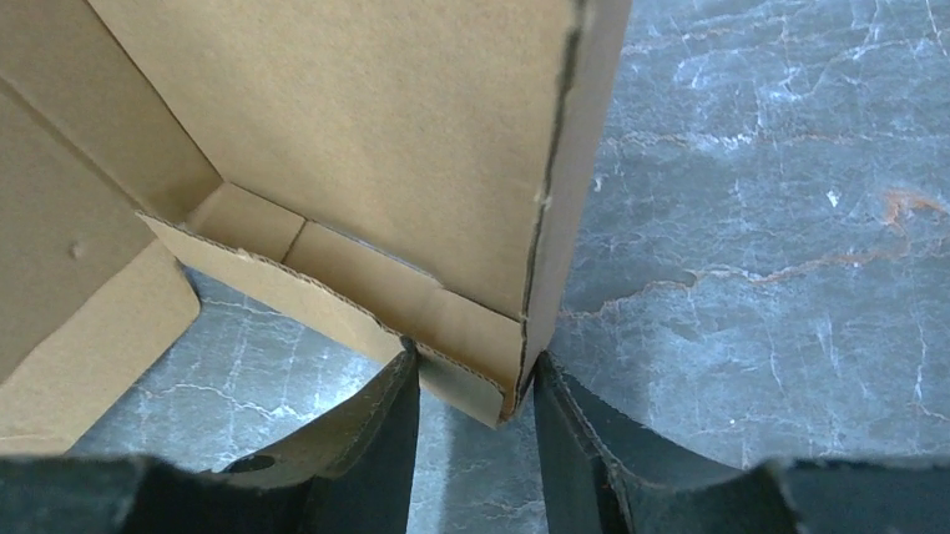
A puck slides from the cardboard strip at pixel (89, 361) horizontally toward the right border of the image. Will it go over the image's central vertical line?
=> Yes
Mirror this picture across its horizontal midline: is the cardboard strip now right or left of centre?
=> Left
